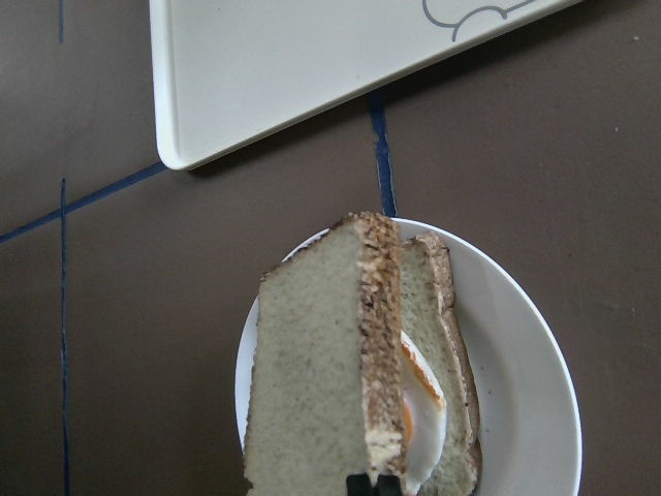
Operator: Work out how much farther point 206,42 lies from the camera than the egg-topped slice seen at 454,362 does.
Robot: 19.2 centimeters
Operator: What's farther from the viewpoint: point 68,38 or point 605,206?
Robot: Point 68,38
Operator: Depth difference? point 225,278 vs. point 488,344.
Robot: 13.8 centimeters
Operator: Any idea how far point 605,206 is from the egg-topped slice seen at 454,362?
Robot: 10.3 centimeters
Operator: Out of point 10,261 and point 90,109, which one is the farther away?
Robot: Point 10,261
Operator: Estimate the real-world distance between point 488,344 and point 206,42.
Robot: 33.9 centimeters
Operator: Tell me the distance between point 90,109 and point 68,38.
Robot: 11.7 centimeters
